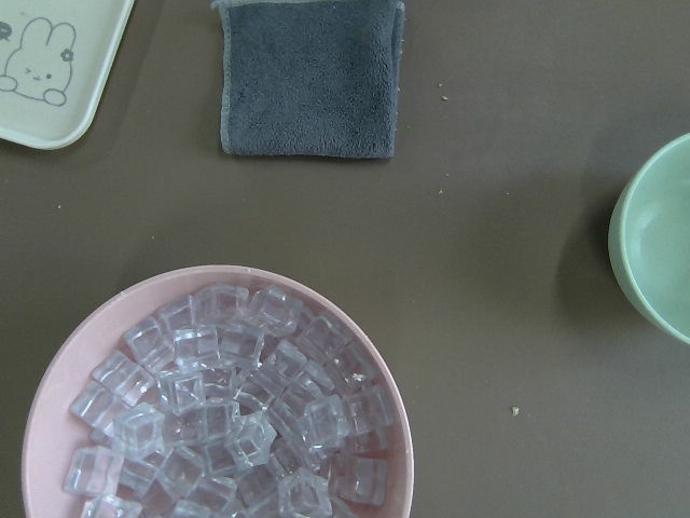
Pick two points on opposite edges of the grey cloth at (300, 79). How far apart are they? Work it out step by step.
Real span ≈ 12.4 cm
Edges: (224, 79), (397, 79)
Span in the image = 397 − 224 = 173 px
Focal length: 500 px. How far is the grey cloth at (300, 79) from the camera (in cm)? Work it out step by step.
Distance from the camera = focal length × real span ÷ span in the image = 500 × 12.4 ÷ 173 = 35.8 cm
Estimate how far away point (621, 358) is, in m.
0.338
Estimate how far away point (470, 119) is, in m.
0.358
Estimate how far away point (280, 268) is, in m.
0.357
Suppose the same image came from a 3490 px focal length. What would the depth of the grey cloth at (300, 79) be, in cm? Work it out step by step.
Distance from the camera = focal length × real span ÷ span in the image = 3490 × 12.4 ÷ 173 = 250.2 cm
